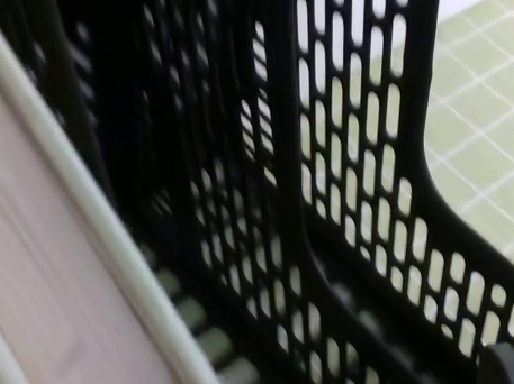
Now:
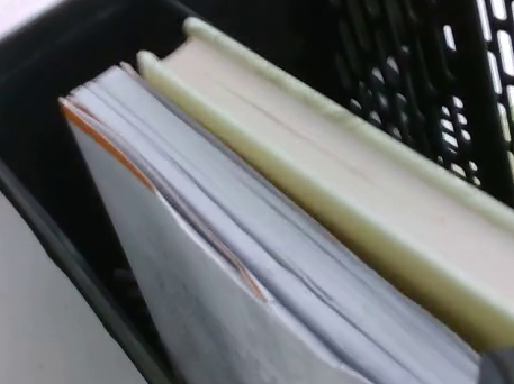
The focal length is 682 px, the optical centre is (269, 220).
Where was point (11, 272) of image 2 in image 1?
out of view
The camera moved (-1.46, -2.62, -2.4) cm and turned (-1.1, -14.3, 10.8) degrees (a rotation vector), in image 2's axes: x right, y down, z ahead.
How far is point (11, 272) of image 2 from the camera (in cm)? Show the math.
Same point in image 1: out of view, so can't triangulate
Depth by eye ~ 33.8 cm
